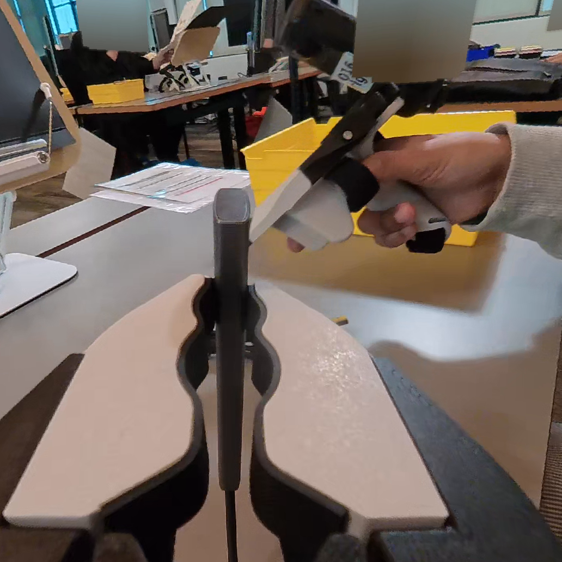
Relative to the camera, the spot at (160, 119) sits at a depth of 99.5 inches.
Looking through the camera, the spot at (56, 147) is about 18.5 inches away.
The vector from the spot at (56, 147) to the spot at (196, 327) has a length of 18.1 inches.
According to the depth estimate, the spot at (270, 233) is 23.0 inches from the camera.
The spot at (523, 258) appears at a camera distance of 18.5 inches.
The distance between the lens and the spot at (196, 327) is 4.0 inches.
